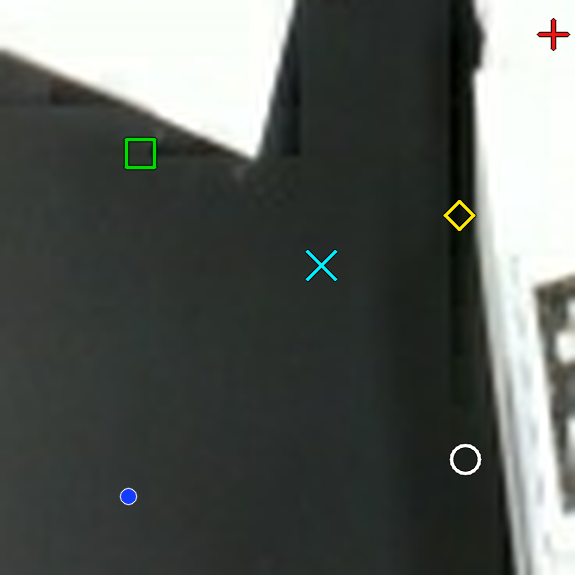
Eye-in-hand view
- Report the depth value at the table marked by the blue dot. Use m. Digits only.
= 0.174
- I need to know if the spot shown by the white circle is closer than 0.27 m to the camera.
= yes
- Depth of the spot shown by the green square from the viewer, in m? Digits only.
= 0.191
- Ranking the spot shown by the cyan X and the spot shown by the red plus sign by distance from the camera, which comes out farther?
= spot shown by the cyan X
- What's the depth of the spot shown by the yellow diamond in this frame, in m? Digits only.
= 0.176
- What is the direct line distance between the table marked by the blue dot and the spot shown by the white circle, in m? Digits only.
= 0.057
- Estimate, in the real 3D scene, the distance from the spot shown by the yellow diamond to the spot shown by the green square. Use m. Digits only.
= 0.060
